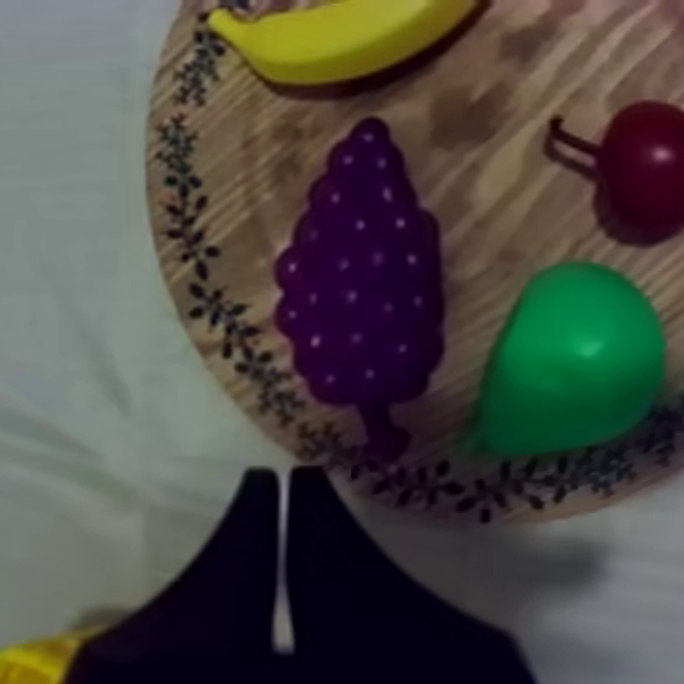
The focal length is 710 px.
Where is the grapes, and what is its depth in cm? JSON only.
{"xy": [364, 282], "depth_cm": 26.6}
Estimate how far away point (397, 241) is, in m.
0.265
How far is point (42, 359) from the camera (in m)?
0.404
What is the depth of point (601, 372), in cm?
22.5
